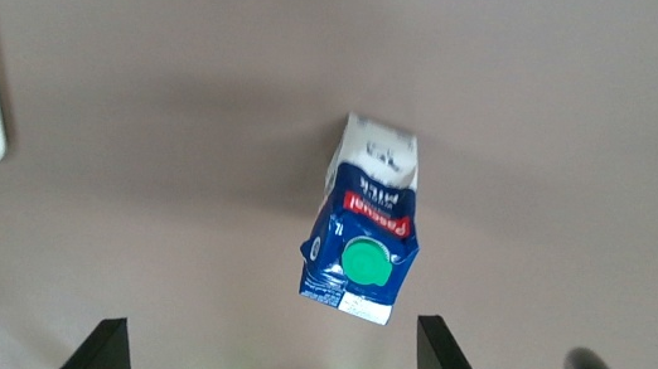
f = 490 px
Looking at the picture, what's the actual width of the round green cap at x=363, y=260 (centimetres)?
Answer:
The estimated width of the round green cap at x=363, y=260 is 3.4 cm.
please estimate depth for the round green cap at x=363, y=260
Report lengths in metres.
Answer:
From the lens, the round green cap at x=363, y=260 is about 0.342 m away.
